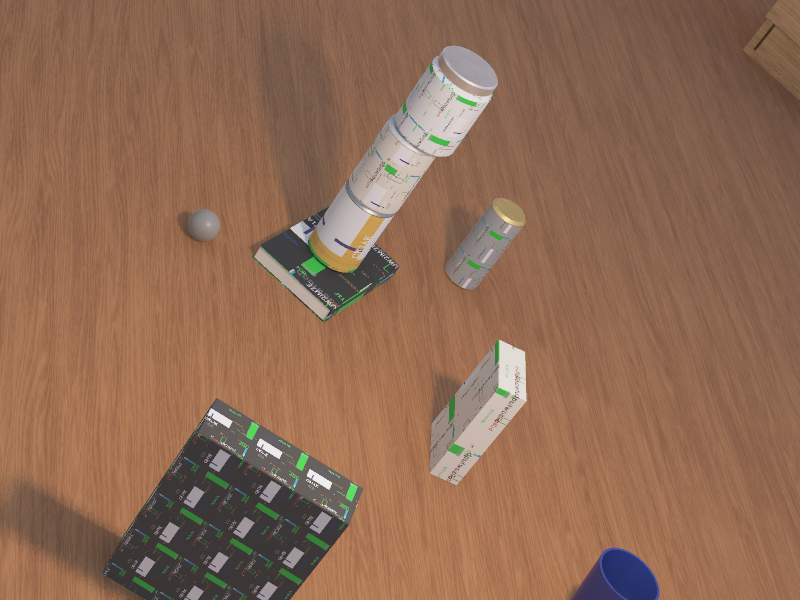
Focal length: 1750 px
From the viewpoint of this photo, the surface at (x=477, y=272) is 2.39 m away.
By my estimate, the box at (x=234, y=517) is 1.64 m from the camera.
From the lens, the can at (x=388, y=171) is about 2.14 m away.
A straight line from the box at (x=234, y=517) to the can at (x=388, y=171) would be 0.63 m long.
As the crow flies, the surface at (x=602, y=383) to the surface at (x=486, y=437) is 0.42 m.
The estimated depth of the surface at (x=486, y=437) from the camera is 2.05 m.
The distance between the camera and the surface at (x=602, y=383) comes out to 2.43 m.
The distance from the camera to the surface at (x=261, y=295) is 2.17 m.
